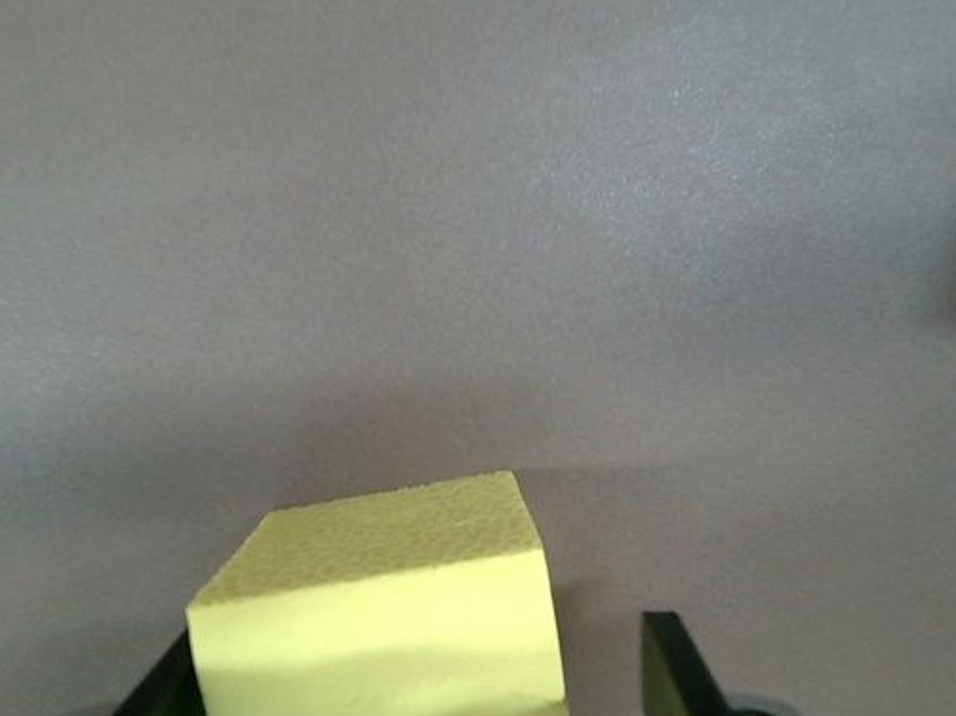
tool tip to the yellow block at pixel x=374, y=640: 2 inches.
